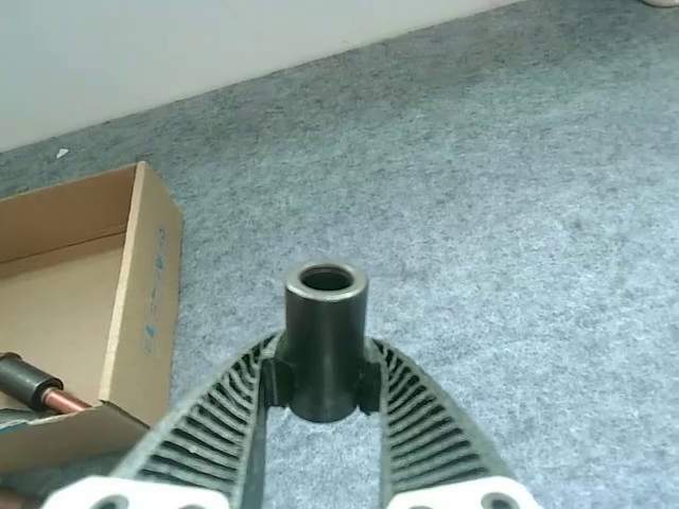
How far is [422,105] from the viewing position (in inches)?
13.98

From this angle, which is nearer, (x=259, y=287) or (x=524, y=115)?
(x=259, y=287)

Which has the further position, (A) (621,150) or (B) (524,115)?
(B) (524,115)

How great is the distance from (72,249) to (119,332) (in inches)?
5.71

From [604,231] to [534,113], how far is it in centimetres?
10.9

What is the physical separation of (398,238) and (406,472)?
206 mm

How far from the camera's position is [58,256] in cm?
32.1

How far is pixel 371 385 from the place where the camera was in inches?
4.29

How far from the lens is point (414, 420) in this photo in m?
0.092

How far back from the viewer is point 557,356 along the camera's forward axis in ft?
0.723

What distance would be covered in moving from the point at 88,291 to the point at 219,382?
244mm

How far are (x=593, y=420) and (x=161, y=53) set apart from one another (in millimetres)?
395

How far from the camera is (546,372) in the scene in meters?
0.217

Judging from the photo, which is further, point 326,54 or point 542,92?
point 326,54

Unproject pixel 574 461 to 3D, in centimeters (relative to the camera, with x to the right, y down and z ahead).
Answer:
(8.9, 8.3, 19.3)

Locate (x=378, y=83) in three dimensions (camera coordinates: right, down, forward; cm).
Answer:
(2.1, -13.7, 38.3)

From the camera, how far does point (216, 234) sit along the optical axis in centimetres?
30.9

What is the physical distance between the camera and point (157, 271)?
0.866 ft

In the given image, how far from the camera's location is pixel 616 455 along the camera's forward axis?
19.1 cm

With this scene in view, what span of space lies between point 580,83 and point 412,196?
155 millimetres

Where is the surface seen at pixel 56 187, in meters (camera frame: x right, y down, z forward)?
(-0.177, -0.041, 0.287)

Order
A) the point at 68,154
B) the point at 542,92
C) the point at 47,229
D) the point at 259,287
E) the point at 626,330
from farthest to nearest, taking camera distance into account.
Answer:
the point at 68,154
the point at 542,92
the point at 47,229
the point at 259,287
the point at 626,330

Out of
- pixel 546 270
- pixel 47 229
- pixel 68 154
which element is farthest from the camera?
pixel 68 154
